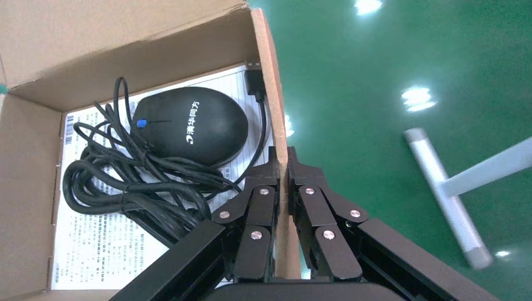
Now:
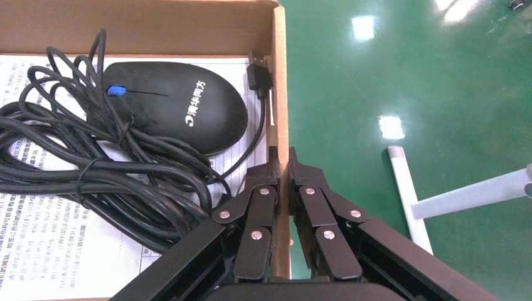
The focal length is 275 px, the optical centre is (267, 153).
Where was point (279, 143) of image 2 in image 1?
moved
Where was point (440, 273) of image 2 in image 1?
on the gripper
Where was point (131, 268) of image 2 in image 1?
out of view
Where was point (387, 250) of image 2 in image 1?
on the gripper
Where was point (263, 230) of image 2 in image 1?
on the gripper
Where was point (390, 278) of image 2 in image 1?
on the gripper
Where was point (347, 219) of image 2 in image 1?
on the gripper
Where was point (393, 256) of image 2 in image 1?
on the gripper
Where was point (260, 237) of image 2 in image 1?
on the gripper
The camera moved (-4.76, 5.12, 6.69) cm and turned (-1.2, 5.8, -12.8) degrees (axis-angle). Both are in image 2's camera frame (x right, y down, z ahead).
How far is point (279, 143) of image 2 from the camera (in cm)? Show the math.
Same point in image 1: it moved, so can't triangulate
Estimated depth ~ 14.5 cm
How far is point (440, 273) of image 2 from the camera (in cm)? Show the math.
Same point in image 1: it moves with the camera, so can't triangulate
Estimated depth ~ 7.3 cm
